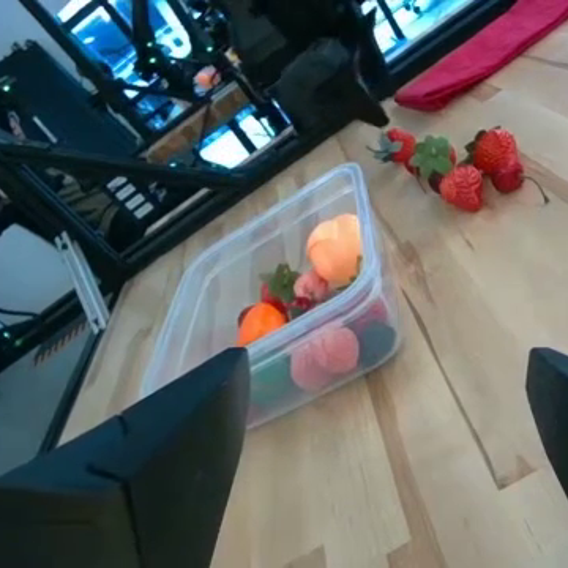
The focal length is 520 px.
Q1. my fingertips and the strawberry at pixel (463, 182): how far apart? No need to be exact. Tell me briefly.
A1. Close to 0.28 m.

